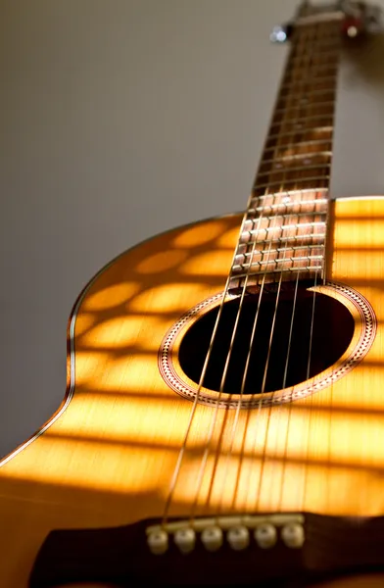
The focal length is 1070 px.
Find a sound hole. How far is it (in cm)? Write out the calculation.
Location: (279, 354)
Edge pixels: (179, 360), (354, 322)
Size in pixels = sqrt((354 - 179)^2 + (360 - 322)^2) = 179 px
Physical size ≈ 10.7 cm
Distance from the camera = focal length * physical size / size in pixels = 1070 * 10.7 / 179 = 64.0 cm
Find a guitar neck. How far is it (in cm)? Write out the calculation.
Location: (294, 168)
Edge pixels: (270, 281), (323, 23)
Size in pixels = sqrt((323 - 270)^2 + (281 - 23)^2) = 263 px
Physical size ≈ 17.9 cm
Distance from the camera = focal length * physical size / size in pixels = 1070 * 17.9 / 263 = 72.8 cm
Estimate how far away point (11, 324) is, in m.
0.802
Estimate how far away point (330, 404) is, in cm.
54.7
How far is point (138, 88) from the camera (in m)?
0.969
